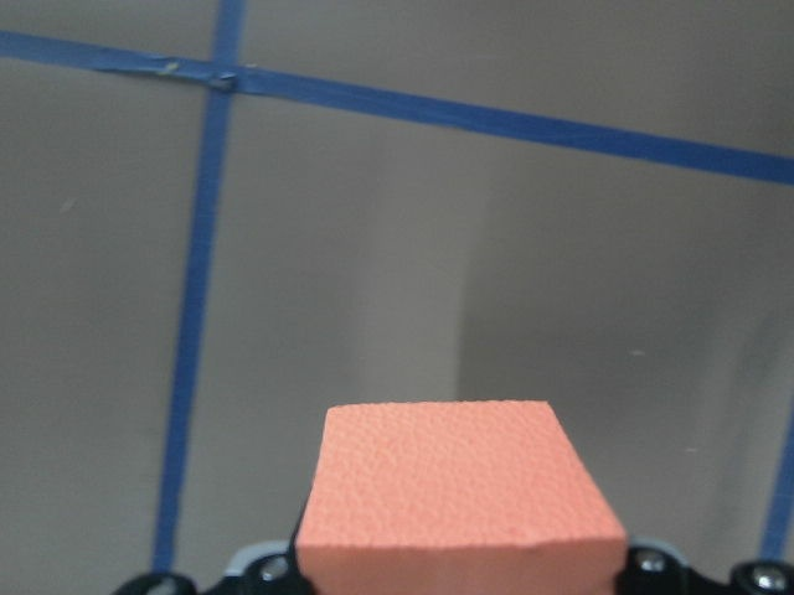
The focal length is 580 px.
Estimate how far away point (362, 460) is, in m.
0.128
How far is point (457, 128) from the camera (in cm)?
21.8
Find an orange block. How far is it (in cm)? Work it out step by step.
Position in the image: (464, 496)
Endpoints: (309, 498), (603, 498)
Size in the image = 603 − 309 = 294 px
Actual size ≈ 5.8 cm
Depth = focal length × actual size / size in the image = 580 × 5.8 / 294 = 11.4 cm
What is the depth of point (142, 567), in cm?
24.3
